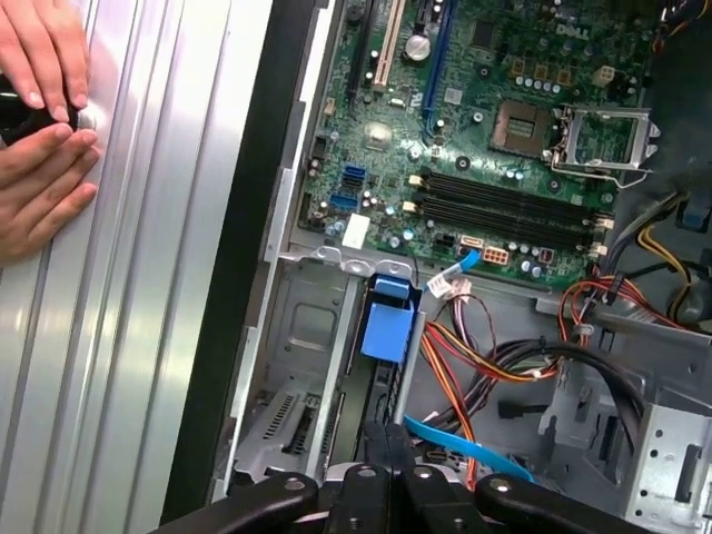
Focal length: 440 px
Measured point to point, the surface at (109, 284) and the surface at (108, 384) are 8.9 cm apart.
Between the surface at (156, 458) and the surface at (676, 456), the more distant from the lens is the surface at (156, 458).
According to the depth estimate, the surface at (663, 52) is 34.1 cm from the camera.
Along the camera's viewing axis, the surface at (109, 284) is 38.4 cm out.
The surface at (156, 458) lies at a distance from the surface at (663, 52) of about 54.0 cm.
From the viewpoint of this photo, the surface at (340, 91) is 35.4 cm away.
